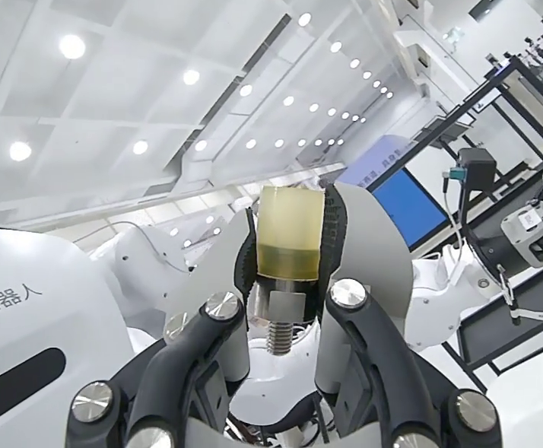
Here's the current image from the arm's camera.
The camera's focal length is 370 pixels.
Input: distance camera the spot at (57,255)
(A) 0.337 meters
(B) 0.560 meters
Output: A
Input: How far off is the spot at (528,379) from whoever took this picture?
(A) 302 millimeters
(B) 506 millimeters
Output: B
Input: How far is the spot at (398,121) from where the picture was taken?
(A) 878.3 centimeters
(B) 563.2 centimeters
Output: B
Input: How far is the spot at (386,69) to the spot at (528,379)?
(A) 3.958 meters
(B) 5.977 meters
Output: B
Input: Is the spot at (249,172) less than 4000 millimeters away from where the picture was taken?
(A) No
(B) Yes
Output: A
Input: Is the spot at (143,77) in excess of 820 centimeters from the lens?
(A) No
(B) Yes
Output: A
